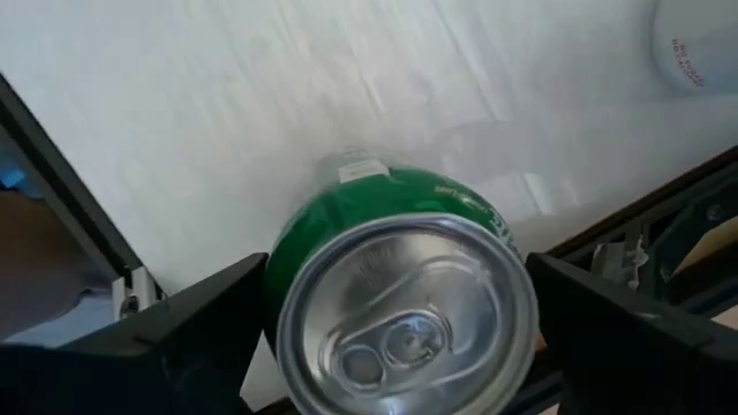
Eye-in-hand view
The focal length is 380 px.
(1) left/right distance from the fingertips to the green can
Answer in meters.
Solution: 0.003 to the left
